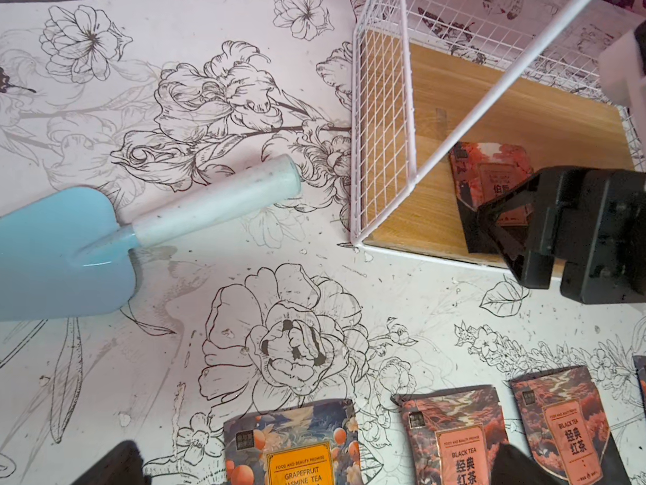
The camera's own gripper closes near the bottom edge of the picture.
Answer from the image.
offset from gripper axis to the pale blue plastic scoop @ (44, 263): left 148 millimeters, then up 0 millimeters
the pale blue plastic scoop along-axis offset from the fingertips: 109 millimeters
